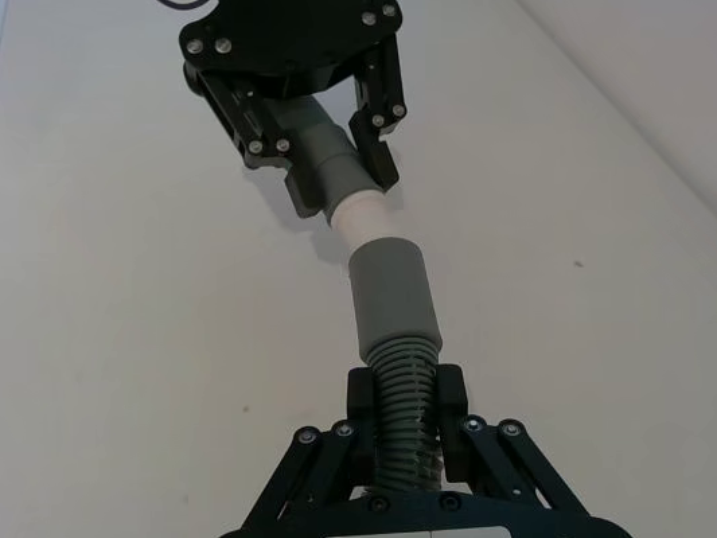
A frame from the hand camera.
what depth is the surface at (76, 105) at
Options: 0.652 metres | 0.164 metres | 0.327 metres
0.327 metres
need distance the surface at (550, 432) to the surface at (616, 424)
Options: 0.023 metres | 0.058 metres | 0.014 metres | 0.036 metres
0.036 metres
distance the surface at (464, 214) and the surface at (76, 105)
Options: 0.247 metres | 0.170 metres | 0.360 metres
0.247 metres
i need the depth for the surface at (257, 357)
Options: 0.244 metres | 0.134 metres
0.244 metres
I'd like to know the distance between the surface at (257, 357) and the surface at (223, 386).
0.020 metres
